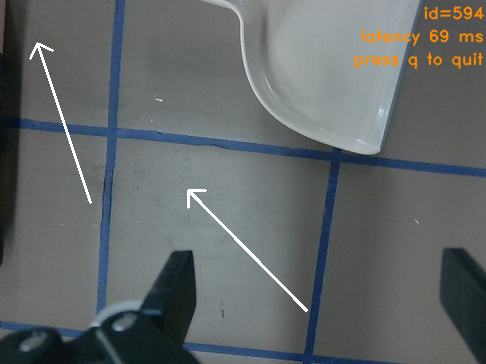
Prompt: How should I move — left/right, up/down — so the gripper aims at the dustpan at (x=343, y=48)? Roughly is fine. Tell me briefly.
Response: Jog 4 cm right and 9 cm up.

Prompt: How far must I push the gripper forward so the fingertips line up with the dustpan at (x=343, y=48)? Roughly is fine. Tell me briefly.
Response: Approximately 28 cm.

